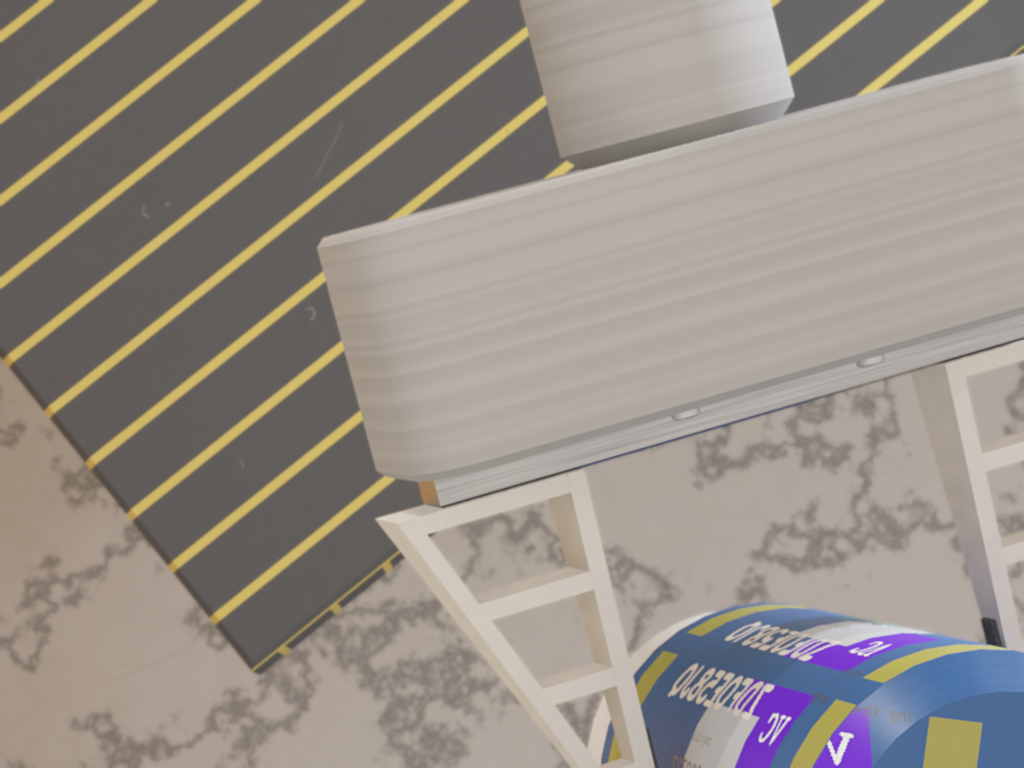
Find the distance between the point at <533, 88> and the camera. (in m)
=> Roughly 0.862 m
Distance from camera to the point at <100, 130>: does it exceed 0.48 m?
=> Yes
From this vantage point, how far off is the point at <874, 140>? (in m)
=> Roughly 0.526 m
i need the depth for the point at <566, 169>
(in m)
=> Roughly 0.859 m
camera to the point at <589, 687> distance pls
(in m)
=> Roughly 0.533 m
